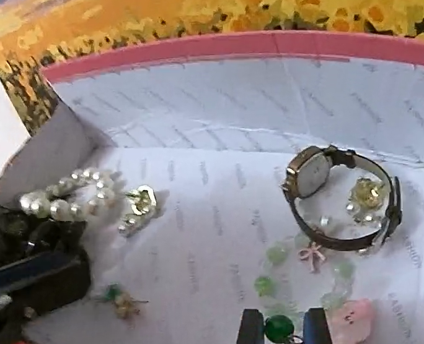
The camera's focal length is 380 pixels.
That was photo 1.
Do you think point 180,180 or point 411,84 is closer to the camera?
Point 411,84.

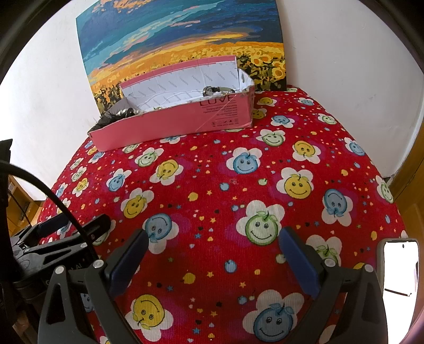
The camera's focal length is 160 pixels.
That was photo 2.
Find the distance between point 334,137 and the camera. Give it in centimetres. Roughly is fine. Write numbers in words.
Seventeen centimetres.

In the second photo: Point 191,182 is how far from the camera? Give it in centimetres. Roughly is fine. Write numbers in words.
Sixteen centimetres.

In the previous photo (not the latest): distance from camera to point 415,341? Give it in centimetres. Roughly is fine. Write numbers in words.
Thirteen centimetres.

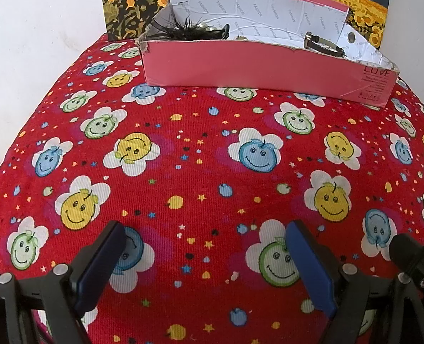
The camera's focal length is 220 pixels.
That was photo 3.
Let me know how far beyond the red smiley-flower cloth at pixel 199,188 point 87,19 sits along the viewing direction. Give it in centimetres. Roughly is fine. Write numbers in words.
Sixteen centimetres.

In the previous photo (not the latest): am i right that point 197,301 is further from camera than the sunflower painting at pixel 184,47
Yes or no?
No.

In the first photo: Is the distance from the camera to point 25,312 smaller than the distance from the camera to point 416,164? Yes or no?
Yes.

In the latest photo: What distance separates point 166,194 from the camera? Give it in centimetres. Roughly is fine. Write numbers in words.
Thirteen centimetres.

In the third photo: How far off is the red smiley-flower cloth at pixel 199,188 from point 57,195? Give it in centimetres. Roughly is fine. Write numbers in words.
Ten centimetres.

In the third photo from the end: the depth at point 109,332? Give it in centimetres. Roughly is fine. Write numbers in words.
Nineteen centimetres.

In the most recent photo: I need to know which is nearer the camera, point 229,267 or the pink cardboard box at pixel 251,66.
Point 229,267.

